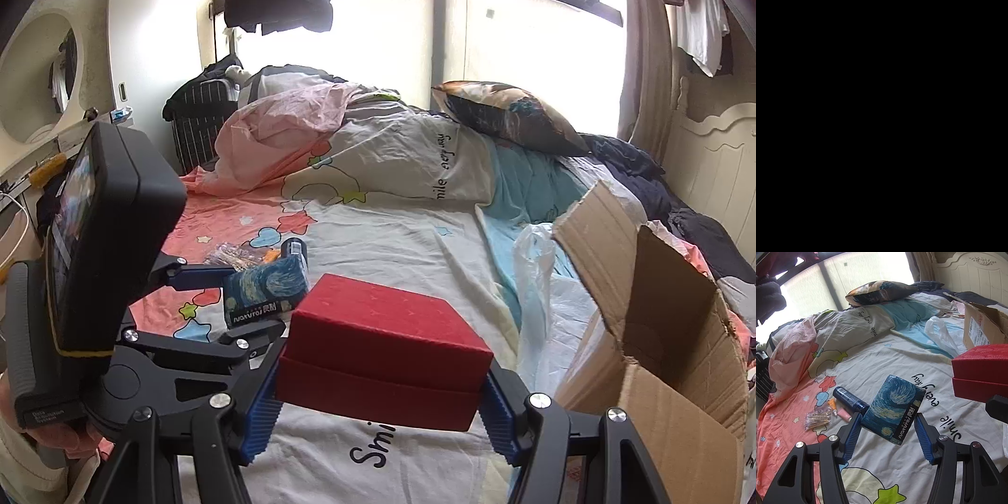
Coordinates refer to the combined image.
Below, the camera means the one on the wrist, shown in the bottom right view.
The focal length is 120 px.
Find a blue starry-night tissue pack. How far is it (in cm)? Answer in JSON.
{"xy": [894, 407], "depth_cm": 11.2}
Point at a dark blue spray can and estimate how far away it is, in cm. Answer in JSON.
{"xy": [848, 397], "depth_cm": 29.6}
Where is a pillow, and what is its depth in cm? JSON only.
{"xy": [880, 294], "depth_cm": 49.6}
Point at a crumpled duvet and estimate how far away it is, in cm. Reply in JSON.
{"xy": [814, 339], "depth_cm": 46.9}
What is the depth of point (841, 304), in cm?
103.1
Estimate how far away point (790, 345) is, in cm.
37.8
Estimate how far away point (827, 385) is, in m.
0.397
